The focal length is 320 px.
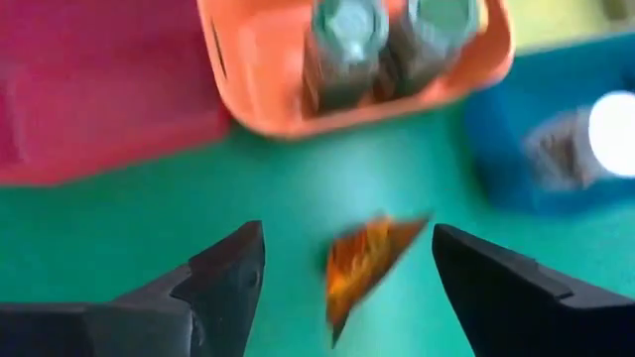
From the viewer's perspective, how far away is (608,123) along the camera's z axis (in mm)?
182

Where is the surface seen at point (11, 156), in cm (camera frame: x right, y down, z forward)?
(-24.1, -1.9, 24.8)

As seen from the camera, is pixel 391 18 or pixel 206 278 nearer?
pixel 206 278

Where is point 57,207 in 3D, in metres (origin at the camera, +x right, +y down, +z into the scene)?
(-0.214, 0.022, 0.257)

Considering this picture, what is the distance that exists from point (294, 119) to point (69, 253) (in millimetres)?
210

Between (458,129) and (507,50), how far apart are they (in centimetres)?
8.5

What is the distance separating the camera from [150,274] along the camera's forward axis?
255 mm

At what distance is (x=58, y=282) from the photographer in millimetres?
249

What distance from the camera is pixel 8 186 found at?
0.842 feet

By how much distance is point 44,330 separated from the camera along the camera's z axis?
35 millimetres

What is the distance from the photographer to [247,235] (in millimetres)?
94

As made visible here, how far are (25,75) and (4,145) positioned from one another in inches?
2.60

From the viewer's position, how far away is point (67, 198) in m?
0.259

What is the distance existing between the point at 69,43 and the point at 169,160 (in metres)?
0.127

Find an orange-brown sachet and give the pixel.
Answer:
[362,263]

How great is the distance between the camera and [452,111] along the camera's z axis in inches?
11.53

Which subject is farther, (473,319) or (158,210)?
(158,210)

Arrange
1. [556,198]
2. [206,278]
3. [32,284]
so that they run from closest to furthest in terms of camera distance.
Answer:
[206,278], [32,284], [556,198]
